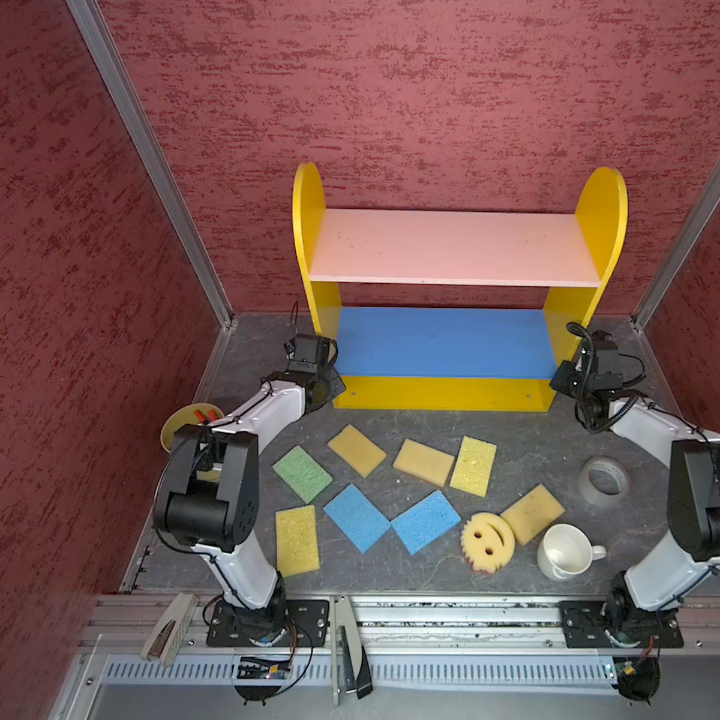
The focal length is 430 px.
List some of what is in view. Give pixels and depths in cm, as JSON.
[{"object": "tan sponge green scrub back", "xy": [364, 456], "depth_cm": 94.7}, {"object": "white mug", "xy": [565, 552], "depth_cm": 82.7}]
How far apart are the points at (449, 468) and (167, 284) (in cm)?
75.7
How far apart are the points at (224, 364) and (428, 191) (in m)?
0.68
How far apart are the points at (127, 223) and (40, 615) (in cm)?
67.7
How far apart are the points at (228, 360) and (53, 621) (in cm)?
62.0
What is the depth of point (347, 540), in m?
0.84
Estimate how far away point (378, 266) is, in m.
0.75
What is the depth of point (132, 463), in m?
0.86
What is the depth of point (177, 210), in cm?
99.3
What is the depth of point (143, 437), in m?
0.90
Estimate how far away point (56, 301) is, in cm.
67.8
